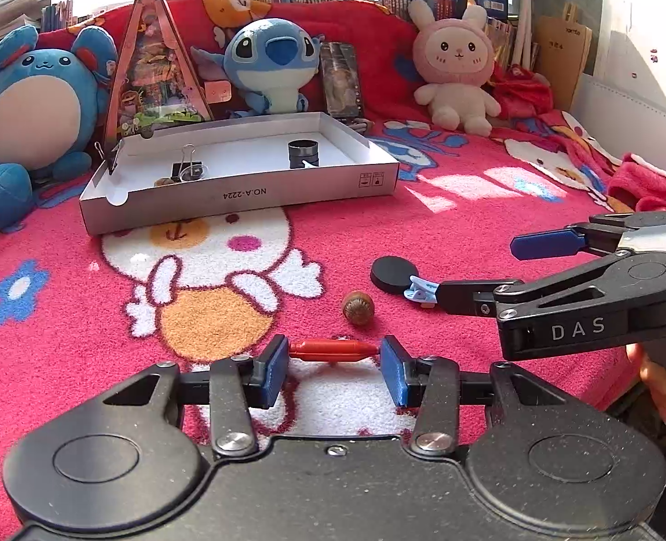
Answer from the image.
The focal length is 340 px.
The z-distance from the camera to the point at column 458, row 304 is 16.6 cm.
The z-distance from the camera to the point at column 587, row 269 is 11.8 cm.
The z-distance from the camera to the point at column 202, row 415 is 13.7 cm.
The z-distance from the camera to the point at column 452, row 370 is 9.5 cm.
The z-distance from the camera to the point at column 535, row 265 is 25.3 cm.
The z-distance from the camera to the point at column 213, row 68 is 43.2 cm.
